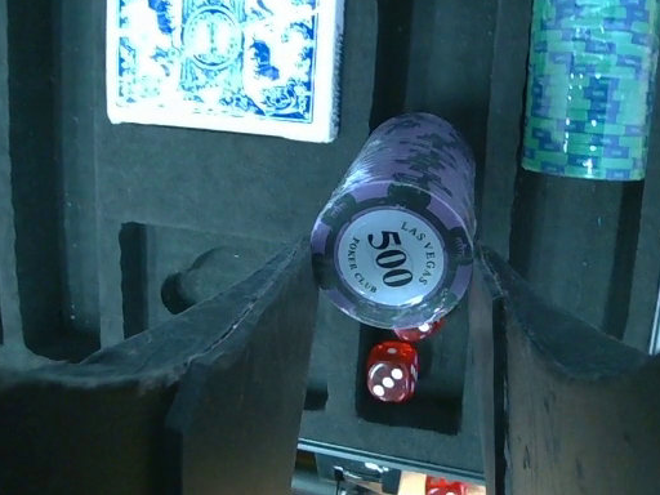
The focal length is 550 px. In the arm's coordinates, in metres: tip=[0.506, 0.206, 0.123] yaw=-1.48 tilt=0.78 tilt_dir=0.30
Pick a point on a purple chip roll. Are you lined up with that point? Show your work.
Purple chip roll: at (395, 226)
Spot straight below the gripper: (392, 251)
Offset right in the image ~ 0.005 m
Offset up in the image ~ 0.012 m
Image right, in the arm's axes = (cos(yaw), sin(yaw)) = (cos(-1.48), sin(-1.48)) = (0.091, -0.996)
Image up, in the arm's axes = (-sin(yaw), cos(yaw)) = (0.996, 0.091)
Move = offset right * image right + offset up * image up = 0.005 * (0.091, -0.996) + 0.012 * (0.996, 0.091) = (0.012, -0.004) m
Target = tip + move = (0.506, 0.206) + (0.012, -0.004) = (0.518, 0.202) m
Distance to move = sqrt(0.012**2 + (-0.004)**2) = 0.013 m
Lined up (within 0.02 m)? 0.013 < 0.02, so yes
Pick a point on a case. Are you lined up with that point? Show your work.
Case: at (80, 223)
Spot straight below the gripper: (392, 251)
Offset right in the image ~ -0.167 m
Offset up in the image ~ -0.011 m, ignoring height (the point only appears above the landing spot because of the viewpoint)
Image right, in the arm's axes = (cos(yaw), sin(yaw)) = (cos(-1.48), sin(-1.48)) = (0.091, -0.996)
Image up, in the arm's axes = (-sin(yaw), cos(yaw)) = (0.996, 0.091)
Move = offset right * image right + offset up * image up = -0.167 * (0.091, -0.996) + (-0.011) * (0.996, 0.091) = (-0.026, 0.165) m
Target = tip + move = (0.506, 0.206) + (-0.026, 0.165) = (0.480, 0.371) m
Distance to move = sqrt((-0.026)**2 + 0.165**2) = 0.167 m
Lined up (within 0.02 m)? 0.167 >= 0.02, so no
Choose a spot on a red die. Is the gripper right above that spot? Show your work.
Red die: at (391, 359)
Spot straight below the gripper: (392, 251)
Offset right in the image ~ -0.016 m
Offset up in the image ~ -0.057 m
Image right, in the arm's axes = (cos(yaw), sin(yaw)) = (cos(-1.48), sin(-1.48)) = (0.091, -0.996)
Image up, in the arm's axes = (-sin(yaw), cos(yaw)) = (0.996, 0.091)
Move = offset right * image right + offset up * image up = -0.016 * (0.091, -0.996) + (-0.057) * (0.996, 0.091) = (-0.058, 0.011) m
Target = tip + move = (0.506, 0.206) + (-0.058, 0.011) = (0.448, 0.217) m
Distance to move = sqrt((-0.058)**2 + 0.011**2) = 0.059 m
Lined up (within 0.02 m)? 0.059 >= 0.02, so no
